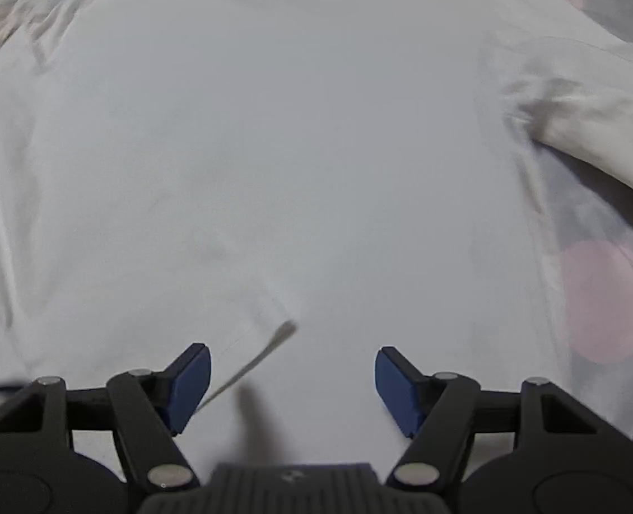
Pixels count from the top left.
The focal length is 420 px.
Quick one: how much further out is the surface at x=159, y=124 than the surface at x=534, y=448?
21.1 centimetres
The surface at x=161, y=165 is it farther from camera than the surface at x=192, y=11? Reply YES or NO.
NO
depth from camera for the surface at x=462, y=89
24.1 centimetres
From where this photo was taken, how far away is the surface at x=13, y=304?
23.3 centimetres
